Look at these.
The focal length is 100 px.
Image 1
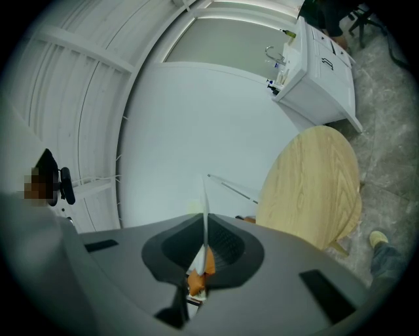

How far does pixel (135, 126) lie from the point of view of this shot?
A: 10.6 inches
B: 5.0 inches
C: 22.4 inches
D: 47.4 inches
D
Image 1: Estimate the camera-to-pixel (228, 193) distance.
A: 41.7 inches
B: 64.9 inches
A
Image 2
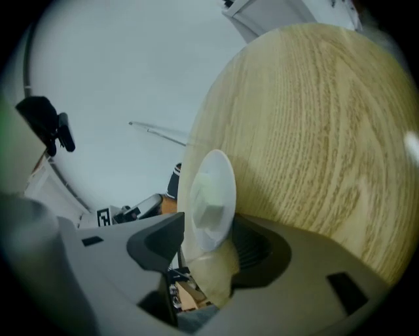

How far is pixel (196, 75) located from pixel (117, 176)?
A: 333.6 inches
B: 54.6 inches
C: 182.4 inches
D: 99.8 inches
B
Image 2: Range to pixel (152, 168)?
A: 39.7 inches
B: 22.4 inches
A
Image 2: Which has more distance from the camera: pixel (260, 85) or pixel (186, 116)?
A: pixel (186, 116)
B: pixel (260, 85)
A
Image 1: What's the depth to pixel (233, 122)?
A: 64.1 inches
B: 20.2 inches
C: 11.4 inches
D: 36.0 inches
D
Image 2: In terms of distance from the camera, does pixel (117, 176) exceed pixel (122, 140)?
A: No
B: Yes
B
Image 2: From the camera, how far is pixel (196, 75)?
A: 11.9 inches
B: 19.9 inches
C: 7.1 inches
B
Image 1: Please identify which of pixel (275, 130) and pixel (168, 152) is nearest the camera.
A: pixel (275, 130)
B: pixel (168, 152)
A
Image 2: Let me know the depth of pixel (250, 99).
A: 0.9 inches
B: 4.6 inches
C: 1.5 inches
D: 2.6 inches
B
